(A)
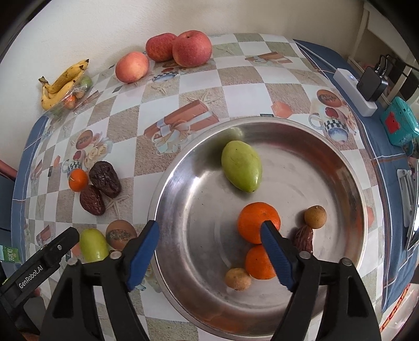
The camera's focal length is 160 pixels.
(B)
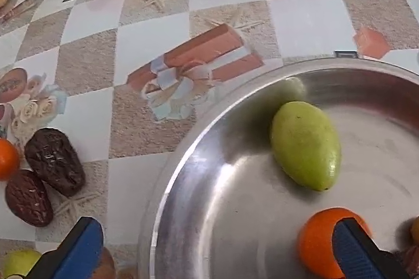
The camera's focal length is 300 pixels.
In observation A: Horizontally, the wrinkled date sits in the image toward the right.
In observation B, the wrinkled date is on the left.
